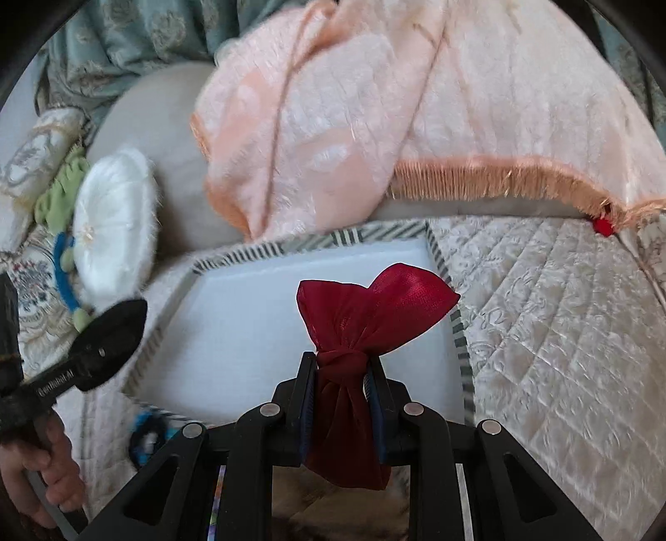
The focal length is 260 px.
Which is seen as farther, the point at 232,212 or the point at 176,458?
the point at 232,212

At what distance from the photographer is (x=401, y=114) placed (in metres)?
0.244

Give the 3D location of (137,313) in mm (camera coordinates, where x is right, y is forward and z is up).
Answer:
(-175, 178, -15)

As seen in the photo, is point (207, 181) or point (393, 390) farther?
point (207, 181)

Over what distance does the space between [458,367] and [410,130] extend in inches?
10.70

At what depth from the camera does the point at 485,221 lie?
0.305m

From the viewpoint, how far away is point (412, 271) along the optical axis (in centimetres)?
12.4

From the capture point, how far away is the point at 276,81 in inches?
10.84

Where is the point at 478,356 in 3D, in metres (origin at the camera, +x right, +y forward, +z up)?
(0.115, 0.180, -0.049)

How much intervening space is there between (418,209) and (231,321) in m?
0.287

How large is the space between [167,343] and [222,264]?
0.138 m

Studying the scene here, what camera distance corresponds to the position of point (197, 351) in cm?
26.3

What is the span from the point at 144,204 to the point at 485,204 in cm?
59.7

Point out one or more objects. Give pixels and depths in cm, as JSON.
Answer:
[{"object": "red fabric bow", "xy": [374, 308], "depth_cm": 12.2}]

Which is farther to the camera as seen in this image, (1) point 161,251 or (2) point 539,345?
(1) point 161,251

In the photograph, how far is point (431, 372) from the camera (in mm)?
182

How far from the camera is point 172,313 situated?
0.293 metres

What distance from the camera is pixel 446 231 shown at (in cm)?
30.9
